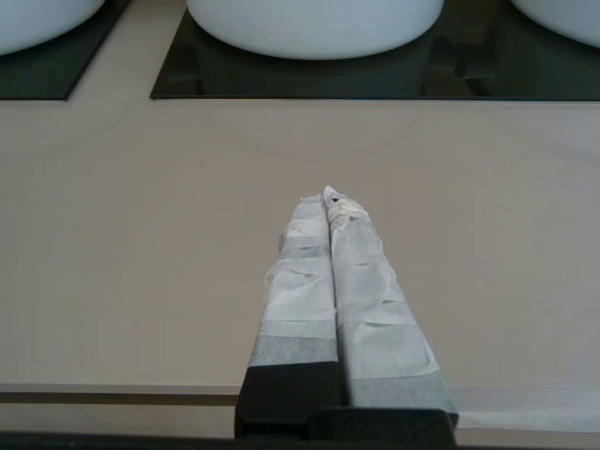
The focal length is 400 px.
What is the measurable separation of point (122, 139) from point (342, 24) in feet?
0.760

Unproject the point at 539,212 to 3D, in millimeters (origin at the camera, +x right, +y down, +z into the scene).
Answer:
(176, -9, 295)

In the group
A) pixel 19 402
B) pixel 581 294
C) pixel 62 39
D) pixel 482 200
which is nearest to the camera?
pixel 19 402

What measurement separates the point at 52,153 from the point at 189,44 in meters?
0.195

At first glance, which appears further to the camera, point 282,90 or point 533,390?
point 282,90

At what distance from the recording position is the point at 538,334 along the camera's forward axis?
0.777 ft

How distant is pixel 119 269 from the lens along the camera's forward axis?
26.7 cm

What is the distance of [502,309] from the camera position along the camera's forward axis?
0.812 ft

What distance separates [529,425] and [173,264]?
22.7cm

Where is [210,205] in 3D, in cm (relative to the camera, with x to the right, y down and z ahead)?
(-6.7, -1.5, 30.1)

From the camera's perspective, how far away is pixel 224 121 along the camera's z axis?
36.2cm

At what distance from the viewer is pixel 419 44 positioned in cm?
43.8

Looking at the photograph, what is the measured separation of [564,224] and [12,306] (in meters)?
0.378

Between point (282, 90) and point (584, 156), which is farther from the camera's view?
point (282, 90)

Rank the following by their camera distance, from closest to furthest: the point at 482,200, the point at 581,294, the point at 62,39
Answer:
the point at 581,294, the point at 482,200, the point at 62,39

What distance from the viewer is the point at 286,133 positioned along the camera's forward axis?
35.2 centimetres

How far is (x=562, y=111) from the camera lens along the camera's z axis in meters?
0.368

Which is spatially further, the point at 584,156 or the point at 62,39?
the point at 62,39

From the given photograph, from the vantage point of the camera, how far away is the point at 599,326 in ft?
0.785

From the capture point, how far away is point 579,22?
42.0 centimetres

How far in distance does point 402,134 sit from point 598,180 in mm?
155

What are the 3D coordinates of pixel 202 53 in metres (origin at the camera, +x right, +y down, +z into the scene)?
(-0.105, -0.184, 0.430)

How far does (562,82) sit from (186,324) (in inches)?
16.21
